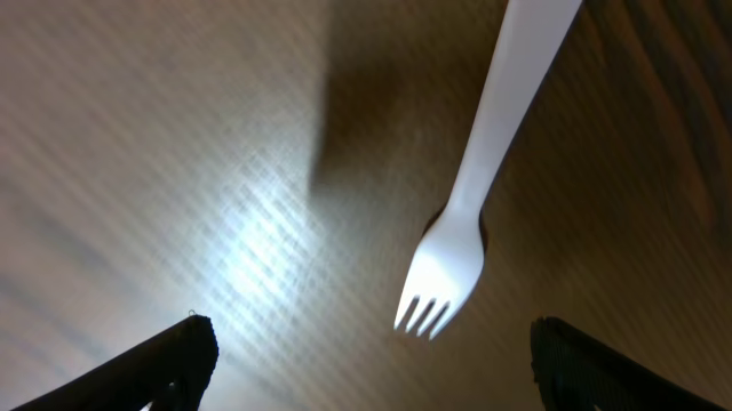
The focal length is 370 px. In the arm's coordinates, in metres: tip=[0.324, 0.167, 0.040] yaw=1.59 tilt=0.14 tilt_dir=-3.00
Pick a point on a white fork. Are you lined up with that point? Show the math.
White fork: at (446, 267)
Spot straight below the gripper: (369, 251)
Gap right in the picture ≈ 0.029 m
Gap up in the picture ≈ -0.003 m
Picture right, in the arm's axes = (cos(yaw), sin(yaw)) = (cos(1.59), sin(1.59)) = (-0.019, 1.000)
Picture up, in the arm's axes = (-sin(yaw), cos(yaw)) = (-1.000, -0.019)
Move = gap right · picture right + gap up · picture up = 0.029 · (-0.019, 1.000) + (-0.003) · (-1.000, -0.019) = (0.002, 0.029) m
Goal = tip + move = (0.324, 0.167) + (0.002, 0.029) = (0.326, 0.196) m
Distance to move = √(0.002² + 0.029²) = 0.029 m
Lined up (within 0.02 m)? 0.029 ≥ 0.02, so no
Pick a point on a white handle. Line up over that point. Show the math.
White handle: at (538, 18)
Spot straight below the gripper: (369, 251)
Gap right in the picture ≈ 0.053 m
Gap up in the picture ≈ 0.082 m
Picture right, in the arm's axes = (cos(yaw), sin(yaw)) = (cos(1.59), sin(1.59)) = (-0.019, 1.000)
Picture up, in the arm's axes = (-sin(yaw), cos(yaw)) = (-1.000, -0.019)
Move = gap right · picture right + gap up · picture up = 0.053 · (-0.019, 1.000) + 0.082 · (-1.000, -0.019) = (-0.083, 0.051) m
Goal = tip + move = (0.324, 0.167) + (-0.083, 0.051) = (0.241, 0.218) m
Distance to move = √((-0.083)² + 0.051²) = 0.097 m
Lined up already (within 0.02 m)? 0.097 ≥ 0.02, so no
